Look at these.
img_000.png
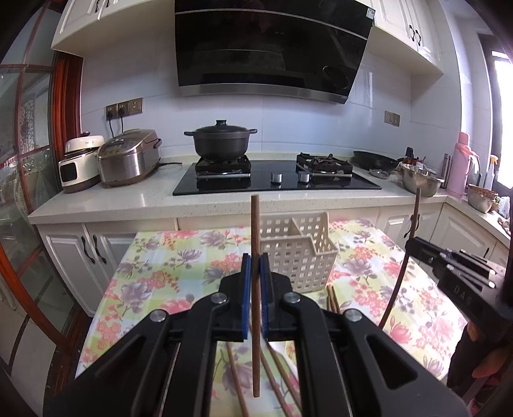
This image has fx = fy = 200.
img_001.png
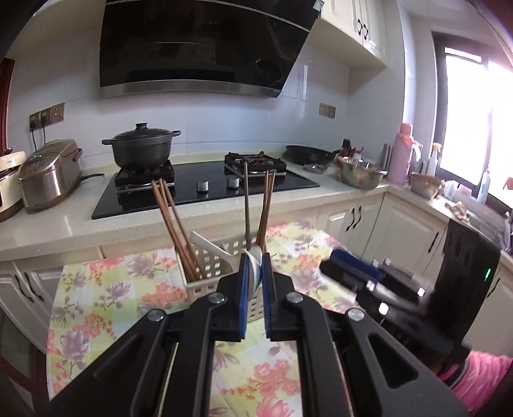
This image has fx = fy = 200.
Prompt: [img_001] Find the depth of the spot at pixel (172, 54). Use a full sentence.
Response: The distance between the lens and the spot at pixel (172, 54) is 22.1 inches.

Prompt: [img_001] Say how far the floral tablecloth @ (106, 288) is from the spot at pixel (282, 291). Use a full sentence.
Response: Between the floral tablecloth @ (106, 288) and the spot at pixel (282, 291), the distance is 17.5 inches.

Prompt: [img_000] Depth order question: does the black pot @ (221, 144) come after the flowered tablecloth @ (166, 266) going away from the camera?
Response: Yes.

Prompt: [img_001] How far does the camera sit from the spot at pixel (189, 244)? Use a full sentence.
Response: The spot at pixel (189, 244) has a depth from the camera of 10.9 inches.

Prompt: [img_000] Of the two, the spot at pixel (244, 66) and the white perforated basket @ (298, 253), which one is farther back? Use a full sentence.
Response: Comparing how far the spot at pixel (244, 66) and the white perforated basket @ (298, 253) are from the camera, the farther is the spot at pixel (244, 66).

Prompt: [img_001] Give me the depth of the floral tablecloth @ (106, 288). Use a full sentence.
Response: The floral tablecloth @ (106, 288) appears at a camera distance of 12.9 inches.

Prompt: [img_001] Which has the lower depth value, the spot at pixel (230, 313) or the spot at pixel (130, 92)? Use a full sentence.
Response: Out of the spot at pixel (230, 313) and the spot at pixel (130, 92), closest to the camera is the spot at pixel (230, 313).

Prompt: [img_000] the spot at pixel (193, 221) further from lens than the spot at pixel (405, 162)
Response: No.

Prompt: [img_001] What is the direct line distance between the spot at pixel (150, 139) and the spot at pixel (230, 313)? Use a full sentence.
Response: The vector from the spot at pixel (150, 139) to the spot at pixel (230, 313) has a length of 24.2 inches.

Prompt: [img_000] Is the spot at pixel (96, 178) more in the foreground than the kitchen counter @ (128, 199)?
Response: No.

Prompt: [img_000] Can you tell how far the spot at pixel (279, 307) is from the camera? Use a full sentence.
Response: The distance from the camera to the spot at pixel (279, 307) comes out to 3.1 inches.

